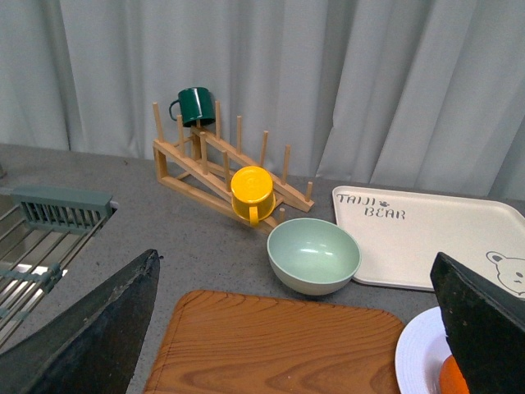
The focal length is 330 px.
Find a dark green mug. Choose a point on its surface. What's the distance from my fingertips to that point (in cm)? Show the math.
Where the fingertips would meet: pixel (295, 261), depth ≈ 10.2 cm
Dark green mug: pixel (195, 105), depth ≈ 67.7 cm
Ahead = object depth - fingertip depth = 67.7 - 10.2 = 57.5 cm
Right of the fingertips ≈ -14.8 cm
Down from the fingertips ≈ -21.8 cm
Total distance = sqrt(ahead^2 + right^2 + down^2) = sqrt(57.5^2 + (-14.8)^2 + (-21.8)^2) = 63.2 cm
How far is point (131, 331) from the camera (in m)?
0.08
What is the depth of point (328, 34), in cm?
61.9
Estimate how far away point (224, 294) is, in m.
0.45
